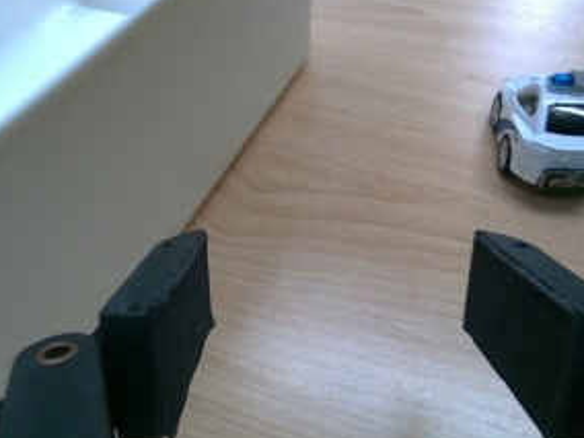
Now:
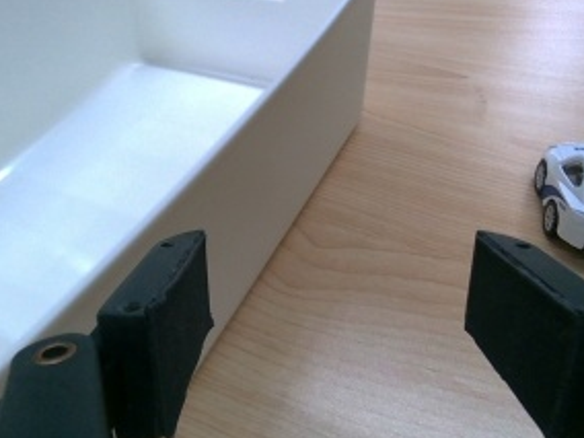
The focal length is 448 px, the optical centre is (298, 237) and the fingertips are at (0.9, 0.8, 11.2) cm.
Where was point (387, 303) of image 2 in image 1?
[328, 248]
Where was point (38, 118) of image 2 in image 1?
out of view
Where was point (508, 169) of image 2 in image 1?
[464, 106]
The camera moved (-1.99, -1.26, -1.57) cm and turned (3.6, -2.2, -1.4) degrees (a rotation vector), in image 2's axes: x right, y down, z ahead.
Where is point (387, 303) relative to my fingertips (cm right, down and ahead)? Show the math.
In image 1: (328, 248)
Lens distortion: small
Without the rotation = (328, 248) rotated by (-3.6, 2.2, 1.4) degrees = (345, 277)
Parallax in x = 345 - 387 = -42 px
Pixels from centre = 345 - 298 = 47 px
Depth = (focal length × move right - pixels from centre × move ahead) / parallax = (448 × (-1.99) - 47 × (-1.57)) / (-42) = (-891.52 - (-73.79)) / (-42) = -817.73 / (-42) = 19.5 cm
Right of the camera = (x - centre x) × depth / focal length = (387 - 298) × 19.5 / 448 = 3.9 cm
Down from the camera = (y - centre y) × depth / focal length = (303 - 237) × 19.5 / 448 = 2.9 cm
From the fingertips = (right, down, depth) - fingertips = (3.9, 2.9, 19.5) - (0.9, 0.8, 11.2) = (3.0, 2.1, 8.3) cm
If I closed now, would that point be between the fingertips? no
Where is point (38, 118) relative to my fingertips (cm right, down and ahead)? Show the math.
In image 1: out of view, so can't triangulate
Depth ≈ 27.7 cm
Right of the camera ≈ -16.3 cm
Down from the camera ≈ -7.5 cm
From the fingertips = (right, down, depth) - fingertips = (-16.3, -7.5, 27.7) - (0.9, 0.8, 11.2) = (-17.2, -8.3, 16.5) cm
If I closed now, would that point be between the fingertips? no
